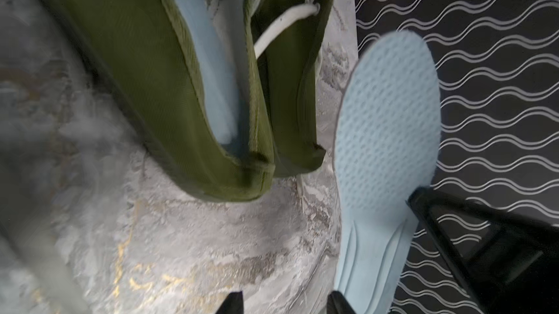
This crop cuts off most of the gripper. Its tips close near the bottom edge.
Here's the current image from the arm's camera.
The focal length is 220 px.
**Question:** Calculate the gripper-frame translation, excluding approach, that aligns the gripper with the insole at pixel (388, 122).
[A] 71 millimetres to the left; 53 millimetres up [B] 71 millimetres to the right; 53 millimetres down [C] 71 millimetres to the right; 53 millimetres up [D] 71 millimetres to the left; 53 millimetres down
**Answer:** [C]

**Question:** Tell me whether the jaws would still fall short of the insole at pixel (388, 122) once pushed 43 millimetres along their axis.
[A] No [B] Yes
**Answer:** [B]

